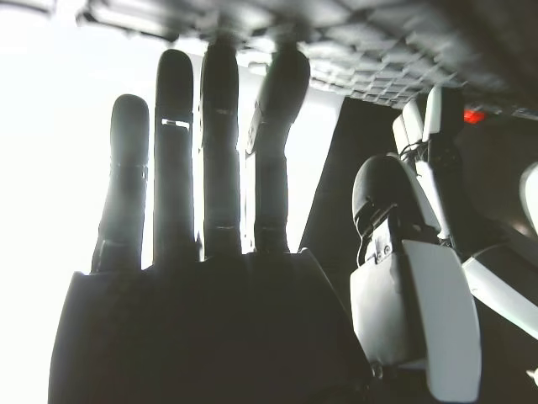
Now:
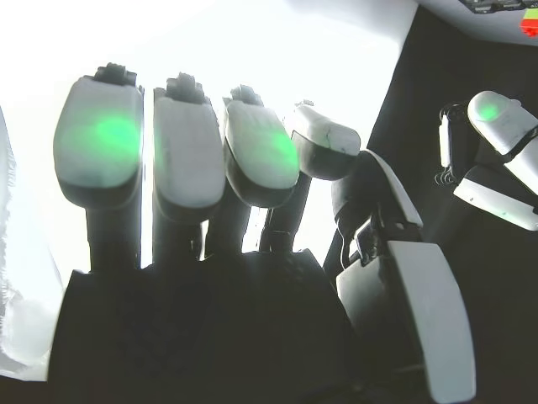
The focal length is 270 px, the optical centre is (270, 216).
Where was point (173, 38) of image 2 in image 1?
[73, 134]
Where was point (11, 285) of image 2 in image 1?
out of view
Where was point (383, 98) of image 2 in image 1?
[324, 162]
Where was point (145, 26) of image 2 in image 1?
[38, 126]
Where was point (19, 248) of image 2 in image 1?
out of view
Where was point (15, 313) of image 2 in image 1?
out of view
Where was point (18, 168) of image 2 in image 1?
out of view
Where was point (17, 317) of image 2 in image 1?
out of view
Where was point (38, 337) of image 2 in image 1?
out of view
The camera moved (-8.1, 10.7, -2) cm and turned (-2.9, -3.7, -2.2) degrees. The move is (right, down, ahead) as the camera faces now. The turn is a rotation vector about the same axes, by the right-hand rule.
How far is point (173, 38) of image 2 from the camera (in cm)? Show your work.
Match in image 1: (73, 134)
Lens distortion: too large to triangulate
Estimated depth ~ 32.9 cm
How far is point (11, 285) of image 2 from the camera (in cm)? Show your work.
Match in image 1: out of view, so can't triangulate
Estimated depth ~ 33.6 cm
